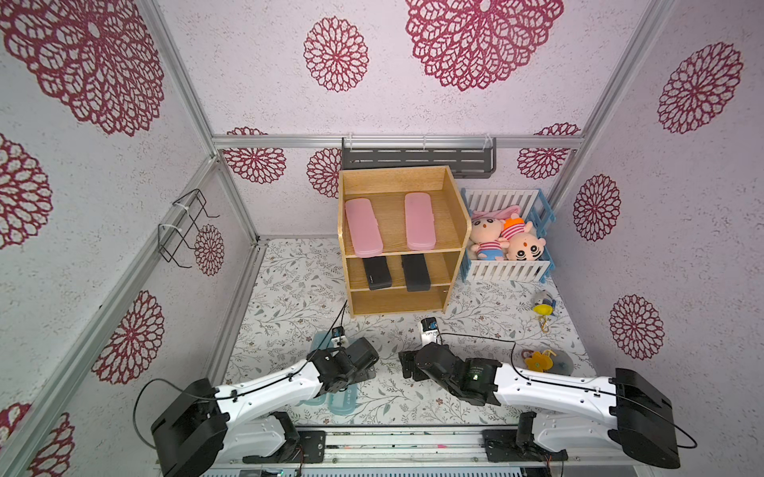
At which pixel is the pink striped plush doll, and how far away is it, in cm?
(486, 228), 105.0 cm
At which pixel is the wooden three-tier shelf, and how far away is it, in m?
(401, 231), 0.802 m
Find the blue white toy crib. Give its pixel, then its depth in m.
(533, 206), 1.157 m
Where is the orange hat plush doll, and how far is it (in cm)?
(516, 237), 106.1 cm
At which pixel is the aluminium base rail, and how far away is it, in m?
(425, 446), 0.769 m
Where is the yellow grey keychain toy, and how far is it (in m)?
(544, 308), 0.978 m
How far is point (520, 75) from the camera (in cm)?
82.6
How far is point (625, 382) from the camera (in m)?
0.448
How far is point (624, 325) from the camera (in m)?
0.835
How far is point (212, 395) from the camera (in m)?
0.446
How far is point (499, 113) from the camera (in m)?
0.906
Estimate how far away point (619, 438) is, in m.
0.469
